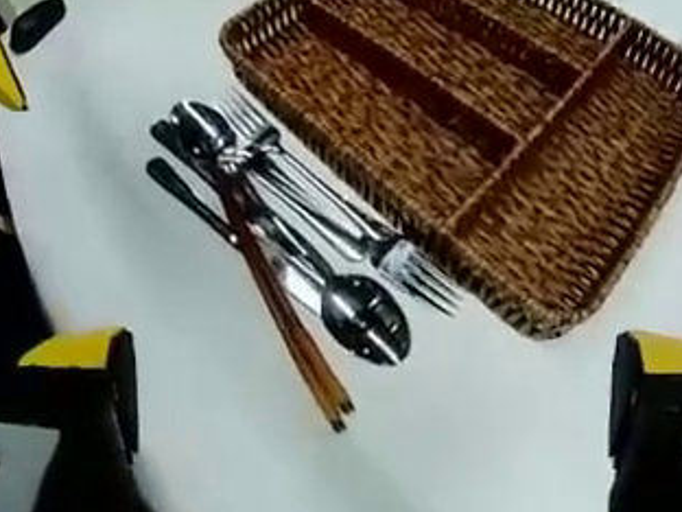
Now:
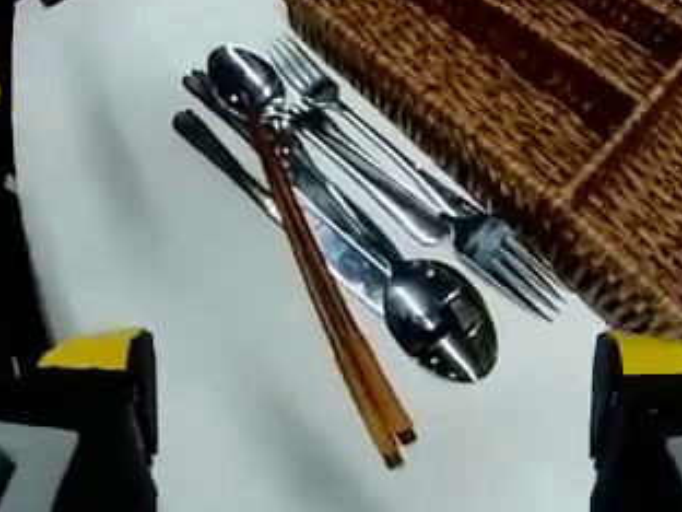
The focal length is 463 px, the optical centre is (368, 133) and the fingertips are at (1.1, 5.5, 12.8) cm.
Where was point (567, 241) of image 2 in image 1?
[455, 257]
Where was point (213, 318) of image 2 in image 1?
[191, 325]
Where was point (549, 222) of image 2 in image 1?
[440, 243]
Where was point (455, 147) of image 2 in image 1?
[369, 186]
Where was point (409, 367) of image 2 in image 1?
[346, 356]
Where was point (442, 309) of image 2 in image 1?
[368, 311]
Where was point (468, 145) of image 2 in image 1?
[377, 186]
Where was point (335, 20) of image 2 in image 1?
[271, 79]
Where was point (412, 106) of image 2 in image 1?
[333, 152]
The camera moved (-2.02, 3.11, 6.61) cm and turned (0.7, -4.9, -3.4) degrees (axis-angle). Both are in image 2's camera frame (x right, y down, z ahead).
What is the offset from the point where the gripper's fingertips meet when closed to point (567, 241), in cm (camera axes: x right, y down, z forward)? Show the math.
Match in image 1: (455, 257)
Lens distortion: too large to triangulate
Depth ≈ 18.6 cm
Right of the camera ≈ 8.7 cm
Down from the camera ≈ 4.7 cm
Offset = (right, down, depth) − fingertips = (8.7, 4.7, 18.6) − (1.1, 5.5, 12.8) = (7.6, -0.8, 5.8) cm
If I closed now, would that point be between the fingertips? no
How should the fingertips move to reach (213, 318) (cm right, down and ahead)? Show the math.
Match in image 1: (191, 325)
Lens distortion: too large to triangulate
Depth ≈ 22.4 cm
Right of the camera ≈ -8.3 cm
Down from the camera ≈ 9.9 cm
Offset = (right, down, depth) − fingertips = (-8.3, 9.9, 22.4) − (1.1, 5.5, 12.8) = (-9.4, 4.4, 9.6) cm
If I closed now, would that point be between the fingertips? no
